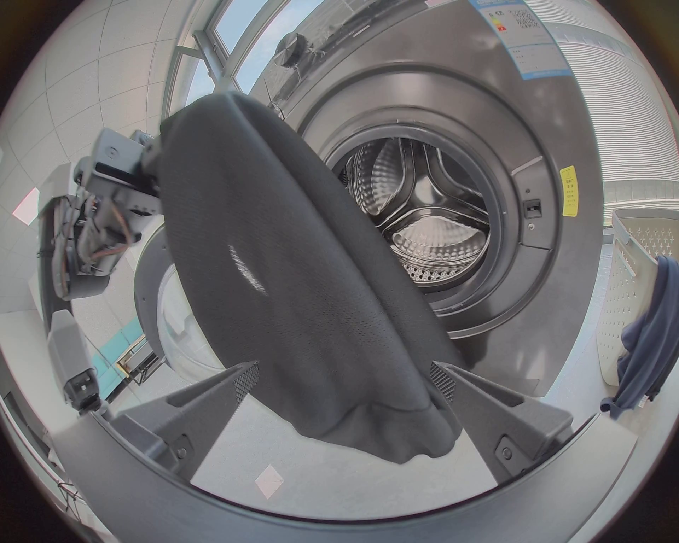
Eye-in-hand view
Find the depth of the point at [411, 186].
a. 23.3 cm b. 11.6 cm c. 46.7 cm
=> c.
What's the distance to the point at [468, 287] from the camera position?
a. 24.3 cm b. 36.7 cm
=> a.
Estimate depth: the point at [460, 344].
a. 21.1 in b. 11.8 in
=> b.
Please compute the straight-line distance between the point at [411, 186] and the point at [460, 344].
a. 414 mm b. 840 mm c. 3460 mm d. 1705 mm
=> a.
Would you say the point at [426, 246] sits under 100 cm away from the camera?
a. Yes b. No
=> a.
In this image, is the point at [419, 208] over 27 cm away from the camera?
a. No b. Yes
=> b.
